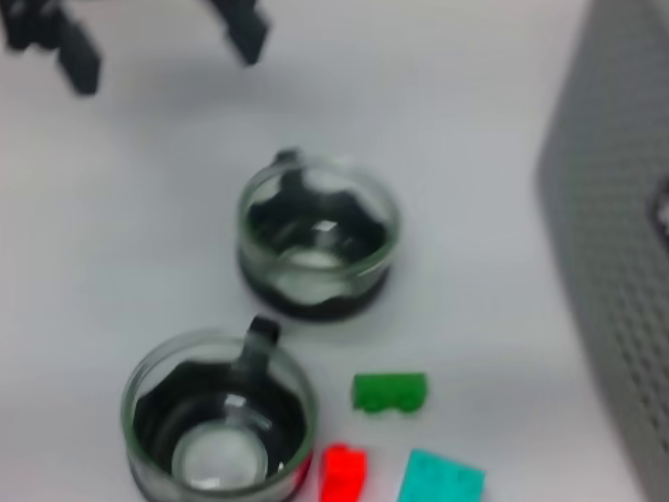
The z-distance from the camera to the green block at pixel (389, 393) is 0.370 metres.
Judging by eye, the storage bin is 0.339 metres from the camera.
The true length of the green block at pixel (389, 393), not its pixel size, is 0.033 metres.
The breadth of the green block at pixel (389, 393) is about 0.016 metres.
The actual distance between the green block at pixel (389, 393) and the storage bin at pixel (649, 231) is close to 0.122 metres.
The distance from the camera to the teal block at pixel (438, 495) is 0.348 metres.
